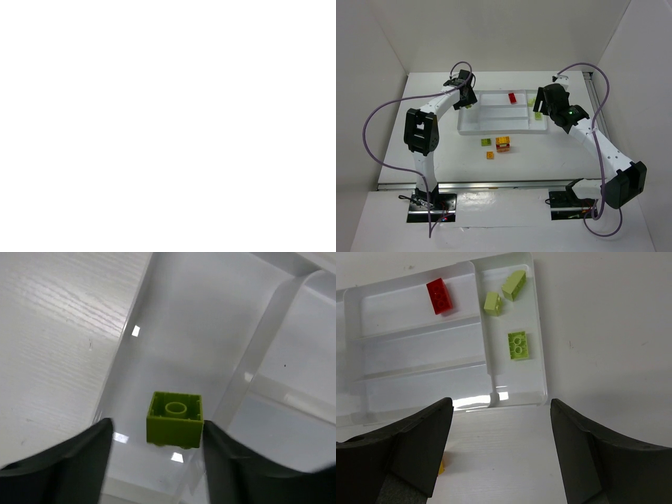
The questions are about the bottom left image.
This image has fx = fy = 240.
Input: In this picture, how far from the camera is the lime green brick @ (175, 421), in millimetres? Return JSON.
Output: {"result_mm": 134}
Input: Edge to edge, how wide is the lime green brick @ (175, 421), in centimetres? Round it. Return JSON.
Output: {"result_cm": 3}
